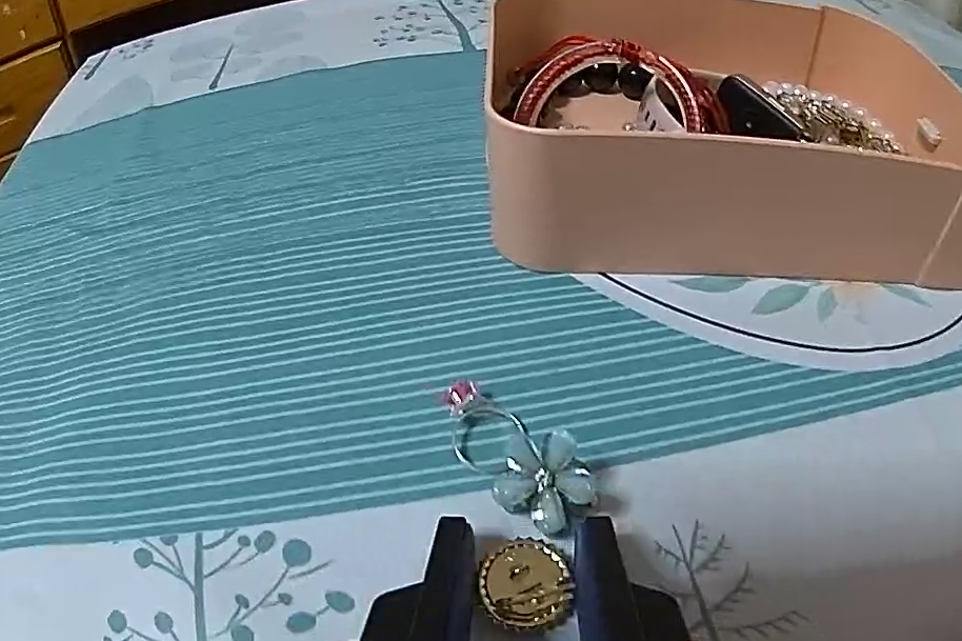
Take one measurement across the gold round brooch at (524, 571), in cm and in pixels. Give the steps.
True span ≈ 1.9 cm
Edges: (524, 539), (524, 632)
Apparent span = 632 − 539 = 93 px
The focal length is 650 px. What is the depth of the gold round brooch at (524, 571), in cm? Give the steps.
Distance = focal length × true span ÷ apparent span = 650 × 1.9 ÷ 93 = 13.3 cm
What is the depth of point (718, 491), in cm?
14.0
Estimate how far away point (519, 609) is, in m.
0.121
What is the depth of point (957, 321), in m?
0.174
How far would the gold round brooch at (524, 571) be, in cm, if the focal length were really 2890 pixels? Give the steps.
Distance = focal length × true span ÷ apparent span = 2890 × 1.9 ÷ 93 = 59.0 cm
